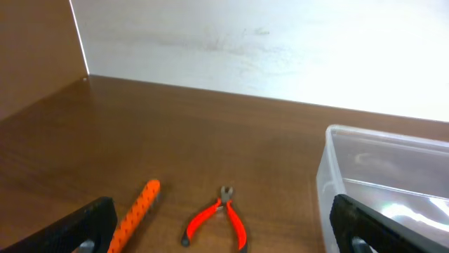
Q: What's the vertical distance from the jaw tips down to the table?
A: 8.3 in
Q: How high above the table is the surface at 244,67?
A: 3.1 in
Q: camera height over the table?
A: 11.5 in
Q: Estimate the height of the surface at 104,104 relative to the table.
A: 0.0 in
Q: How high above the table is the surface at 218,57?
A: 3.9 in
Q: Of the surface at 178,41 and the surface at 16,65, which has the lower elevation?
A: the surface at 16,65
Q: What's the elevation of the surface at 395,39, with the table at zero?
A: 7.3 in
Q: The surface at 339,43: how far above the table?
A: 6.5 in
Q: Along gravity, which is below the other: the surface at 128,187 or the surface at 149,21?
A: the surface at 128,187
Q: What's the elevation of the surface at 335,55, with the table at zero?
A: 5.4 in
